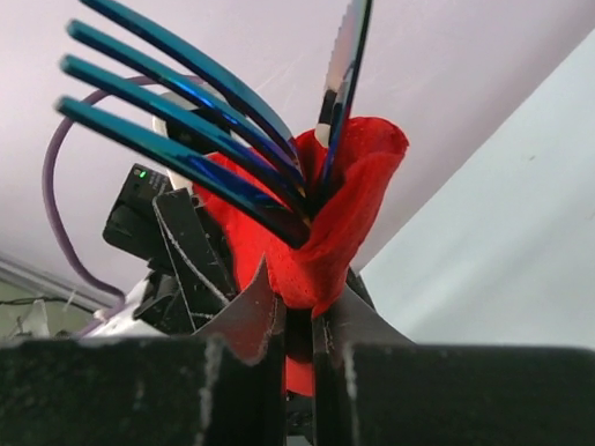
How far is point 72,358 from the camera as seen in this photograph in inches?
1.35

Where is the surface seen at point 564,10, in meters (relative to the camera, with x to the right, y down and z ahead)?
(0.414, -0.329, 0.673)

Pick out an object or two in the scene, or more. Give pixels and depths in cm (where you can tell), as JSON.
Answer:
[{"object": "red wrap", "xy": [341, 214], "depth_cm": 9.2}, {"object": "knife blade", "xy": [346, 46]}]

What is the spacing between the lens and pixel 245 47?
0.64 meters

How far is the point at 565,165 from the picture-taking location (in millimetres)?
573

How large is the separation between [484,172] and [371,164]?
66.0cm

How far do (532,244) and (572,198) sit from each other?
0.242 feet

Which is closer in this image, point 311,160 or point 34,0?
point 311,160

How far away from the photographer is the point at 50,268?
0.79m

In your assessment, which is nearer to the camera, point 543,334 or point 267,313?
point 267,313

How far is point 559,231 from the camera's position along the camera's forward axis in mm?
533

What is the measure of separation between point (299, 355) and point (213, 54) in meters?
0.61

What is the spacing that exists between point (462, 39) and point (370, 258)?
41.0cm

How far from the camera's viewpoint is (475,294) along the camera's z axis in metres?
0.59

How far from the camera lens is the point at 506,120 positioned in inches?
27.72

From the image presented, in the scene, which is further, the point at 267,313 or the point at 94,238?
the point at 94,238

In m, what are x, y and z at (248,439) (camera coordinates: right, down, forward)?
(-0.006, 0.025, 0.054)

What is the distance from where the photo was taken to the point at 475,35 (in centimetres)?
67.6
